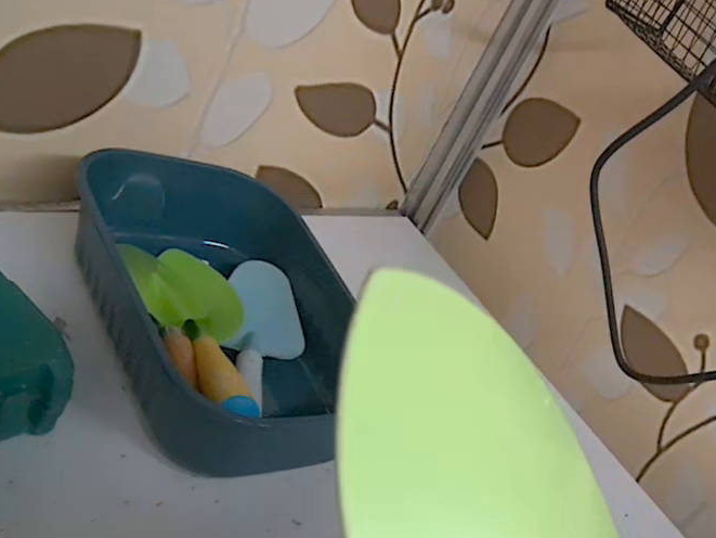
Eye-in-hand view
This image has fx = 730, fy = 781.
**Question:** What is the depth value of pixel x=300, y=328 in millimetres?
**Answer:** Approx. 594 millimetres

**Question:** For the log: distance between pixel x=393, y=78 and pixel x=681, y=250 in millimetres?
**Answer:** Approx. 335 millimetres

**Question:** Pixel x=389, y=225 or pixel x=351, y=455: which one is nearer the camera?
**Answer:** Pixel x=351, y=455

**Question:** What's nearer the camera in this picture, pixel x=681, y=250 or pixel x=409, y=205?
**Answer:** Pixel x=681, y=250

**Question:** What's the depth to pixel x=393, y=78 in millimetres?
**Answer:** Approx. 781 millimetres

